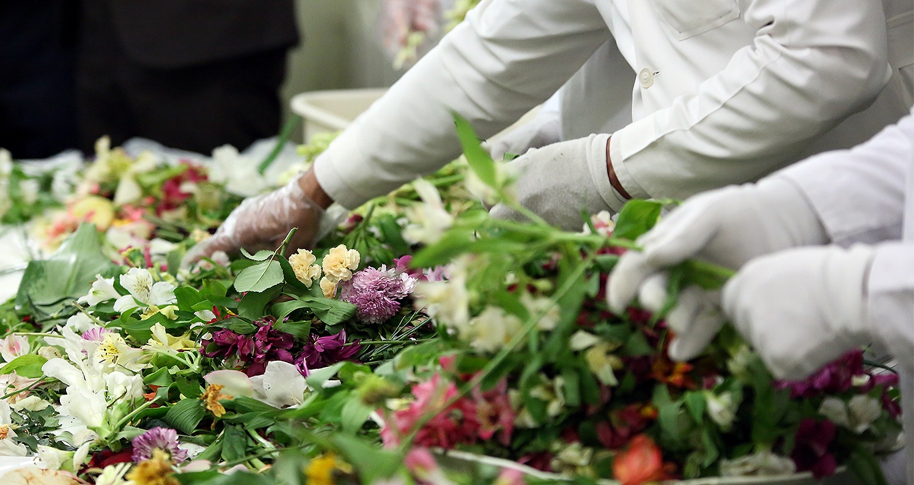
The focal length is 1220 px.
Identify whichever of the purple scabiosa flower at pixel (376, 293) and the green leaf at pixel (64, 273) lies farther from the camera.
green leaf
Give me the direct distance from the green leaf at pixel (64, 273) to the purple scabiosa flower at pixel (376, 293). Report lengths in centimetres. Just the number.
45.5
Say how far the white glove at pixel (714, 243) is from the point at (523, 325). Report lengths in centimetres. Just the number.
15.7
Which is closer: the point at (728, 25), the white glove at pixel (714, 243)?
white glove at pixel (714, 243)
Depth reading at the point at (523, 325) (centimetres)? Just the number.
89.9
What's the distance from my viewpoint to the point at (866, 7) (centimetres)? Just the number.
106.7
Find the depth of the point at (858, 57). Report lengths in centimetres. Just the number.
106.9
